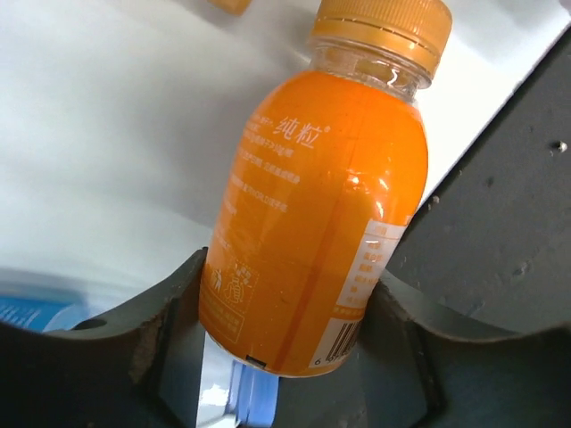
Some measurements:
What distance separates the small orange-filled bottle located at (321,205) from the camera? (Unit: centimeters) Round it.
9cm

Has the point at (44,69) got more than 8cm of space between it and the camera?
yes

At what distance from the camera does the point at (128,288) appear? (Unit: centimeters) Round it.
20cm

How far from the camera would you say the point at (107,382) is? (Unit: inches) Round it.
2in

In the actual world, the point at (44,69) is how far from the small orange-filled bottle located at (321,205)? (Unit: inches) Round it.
6in

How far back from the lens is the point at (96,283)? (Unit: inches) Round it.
8in

